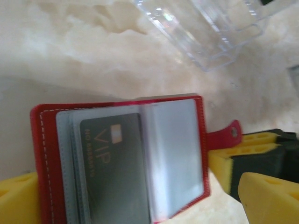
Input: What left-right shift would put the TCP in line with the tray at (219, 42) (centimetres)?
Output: 8.4 centimetres right
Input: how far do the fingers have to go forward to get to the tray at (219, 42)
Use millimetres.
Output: 162 millimetres
